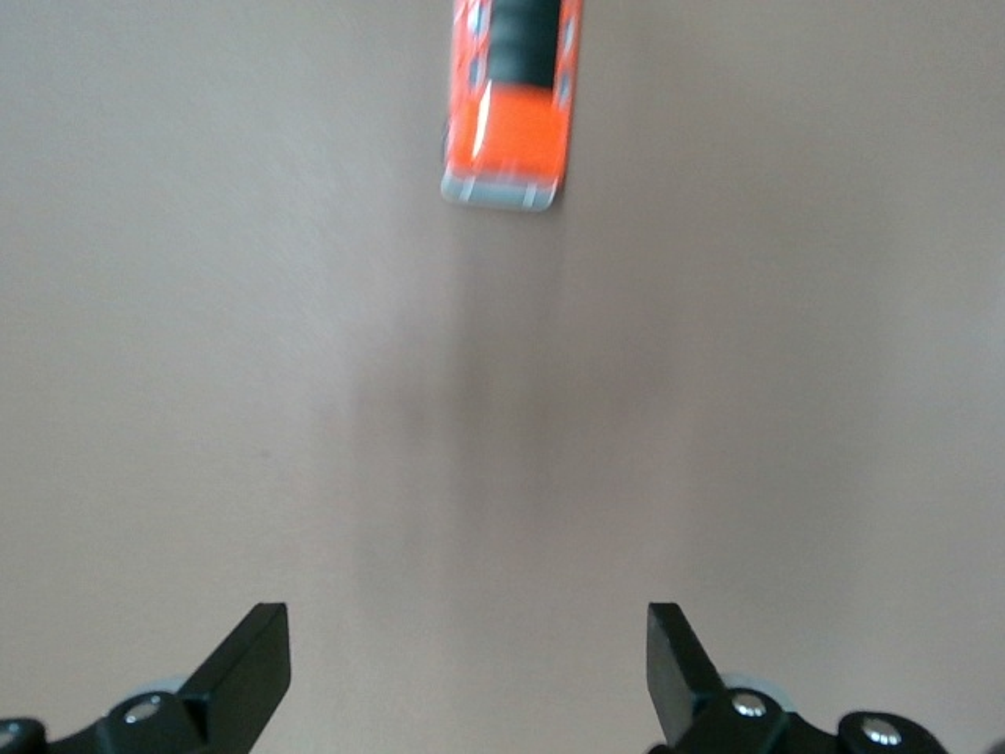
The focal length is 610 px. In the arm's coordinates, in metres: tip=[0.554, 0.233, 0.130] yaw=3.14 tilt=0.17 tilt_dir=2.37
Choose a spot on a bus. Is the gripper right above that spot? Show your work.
Bus: at (511, 110)
Where the gripper would land: (452, 459)
Error right in the image ≈ 0.029 m
Error up in the image ≈ 0.151 m
Image right, in the arm's axes = (cos(yaw), sin(yaw)) = (cos(3.14), sin(3.14)) = (-1.000, 0.002)
Image up, in the arm's axes = (-sin(yaw), cos(yaw)) = (-0.002, -1.000)
Move = error right · image right + error up · image up = 0.029 · (-1.000, 0.002) + 0.151 · (-0.002, -1.000) = (-0.029, -0.151) m
New position = tip + move = (0.554, 0.233) + (-0.029, -0.151) = (0.525, 0.082) m
Distance to move = √((-0.029)² + (-0.151)²) = 0.154 m
Lined up (within 0.02 m)? 0.154 ≥ 0.02, so no
